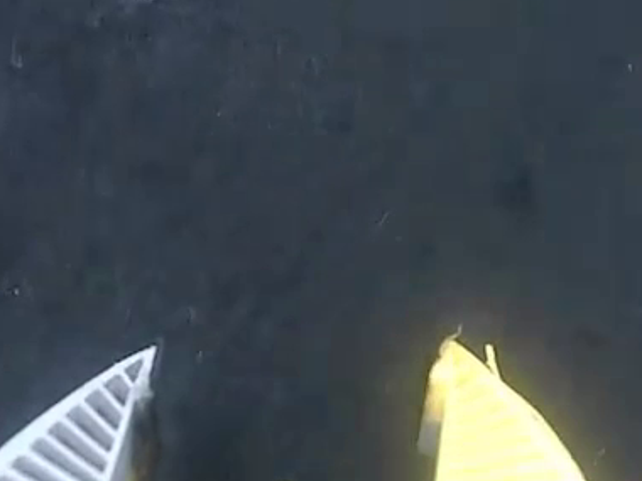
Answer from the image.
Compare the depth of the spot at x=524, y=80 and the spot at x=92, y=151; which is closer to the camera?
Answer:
the spot at x=92, y=151
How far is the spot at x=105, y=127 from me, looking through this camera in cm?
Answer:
18.4 cm
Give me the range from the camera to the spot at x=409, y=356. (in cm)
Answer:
19.5 cm
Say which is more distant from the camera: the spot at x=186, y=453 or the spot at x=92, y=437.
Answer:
the spot at x=186, y=453
